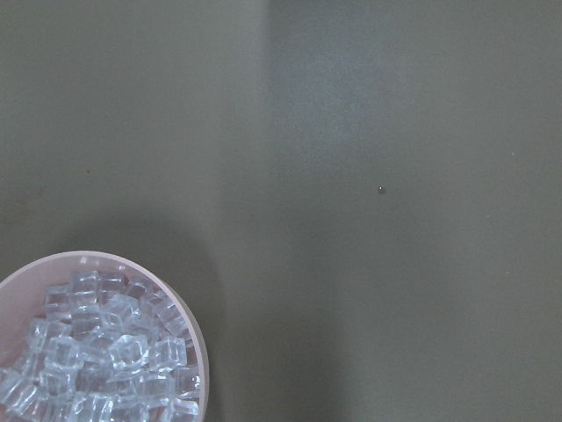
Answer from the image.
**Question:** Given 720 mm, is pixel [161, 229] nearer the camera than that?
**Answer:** Yes.

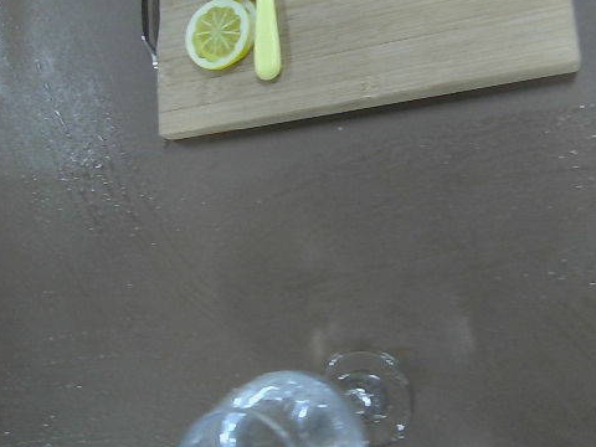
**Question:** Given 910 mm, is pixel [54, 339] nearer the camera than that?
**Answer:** Yes.

